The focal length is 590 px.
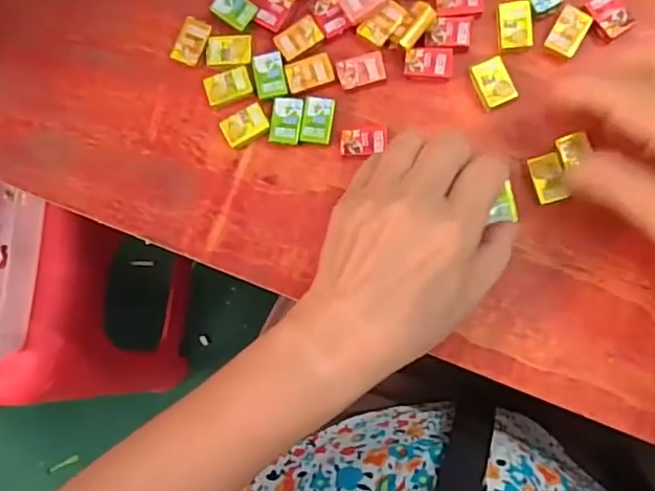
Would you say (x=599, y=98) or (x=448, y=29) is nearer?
(x=599, y=98)

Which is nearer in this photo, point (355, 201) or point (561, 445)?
point (355, 201)

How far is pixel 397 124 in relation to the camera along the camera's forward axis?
1.088 feet

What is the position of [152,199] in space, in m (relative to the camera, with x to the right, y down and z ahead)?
(-0.102, -0.027, 0.343)

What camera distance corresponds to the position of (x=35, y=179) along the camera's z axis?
0.34m

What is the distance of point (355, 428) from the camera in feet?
1.28

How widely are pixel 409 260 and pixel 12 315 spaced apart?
0.49m

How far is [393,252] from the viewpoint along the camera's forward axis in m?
0.26

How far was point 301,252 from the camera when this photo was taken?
33.3cm

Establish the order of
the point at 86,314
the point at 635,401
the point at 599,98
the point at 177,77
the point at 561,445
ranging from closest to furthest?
the point at 599,98 → the point at 635,401 → the point at 177,77 → the point at 561,445 → the point at 86,314

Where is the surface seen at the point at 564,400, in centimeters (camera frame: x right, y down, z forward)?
(12.5, 8.1, 31.5)

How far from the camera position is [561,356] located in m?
0.32

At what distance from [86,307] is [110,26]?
424 mm

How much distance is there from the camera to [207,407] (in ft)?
0.92

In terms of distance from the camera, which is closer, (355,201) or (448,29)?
(355,201)

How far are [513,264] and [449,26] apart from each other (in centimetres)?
13.4

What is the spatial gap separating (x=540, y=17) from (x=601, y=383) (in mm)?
199

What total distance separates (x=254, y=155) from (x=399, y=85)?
0.297 feet

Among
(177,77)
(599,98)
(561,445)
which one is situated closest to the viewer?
(599,98)

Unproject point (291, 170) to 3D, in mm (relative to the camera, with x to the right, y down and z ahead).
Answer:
(-20, -43, 335)

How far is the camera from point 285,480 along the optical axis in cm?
37.3

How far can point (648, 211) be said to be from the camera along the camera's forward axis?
262 mm

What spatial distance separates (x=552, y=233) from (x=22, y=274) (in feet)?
1.71
